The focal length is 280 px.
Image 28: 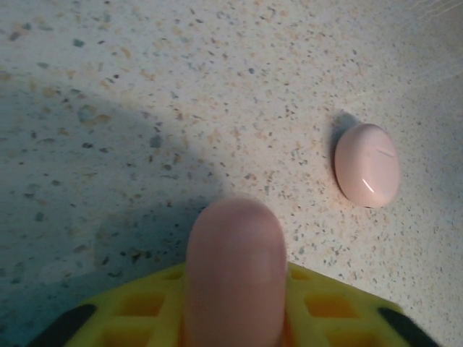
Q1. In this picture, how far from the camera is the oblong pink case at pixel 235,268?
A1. roughly 5.6 cm

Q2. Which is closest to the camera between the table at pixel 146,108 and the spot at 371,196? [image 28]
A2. the table at pixel 146,108

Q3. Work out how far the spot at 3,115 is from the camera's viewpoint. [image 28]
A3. roughly 7.5 cm

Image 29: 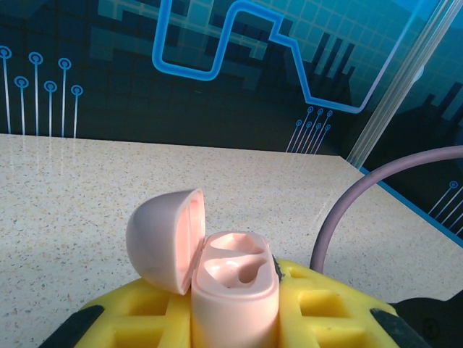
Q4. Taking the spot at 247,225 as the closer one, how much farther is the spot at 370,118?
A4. roughly 39.6 cm

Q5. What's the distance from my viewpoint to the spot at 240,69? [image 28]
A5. roughly 13.0 cm

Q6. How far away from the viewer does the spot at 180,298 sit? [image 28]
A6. roughly 6.5 cm

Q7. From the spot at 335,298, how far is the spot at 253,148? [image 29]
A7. roughly 64.1 cm

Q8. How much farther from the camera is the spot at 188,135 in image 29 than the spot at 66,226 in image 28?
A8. 52.2 cm

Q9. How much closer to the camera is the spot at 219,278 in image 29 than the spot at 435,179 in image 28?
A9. 18.7 cm

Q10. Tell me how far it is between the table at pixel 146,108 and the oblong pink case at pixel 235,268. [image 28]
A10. roughly 6.8 cm

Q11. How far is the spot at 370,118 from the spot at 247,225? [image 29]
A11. roughly 60.7 cm

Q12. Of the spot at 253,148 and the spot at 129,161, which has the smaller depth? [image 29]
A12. the spot at 129,161

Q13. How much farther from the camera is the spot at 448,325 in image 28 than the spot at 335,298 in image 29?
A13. 15.8 cm

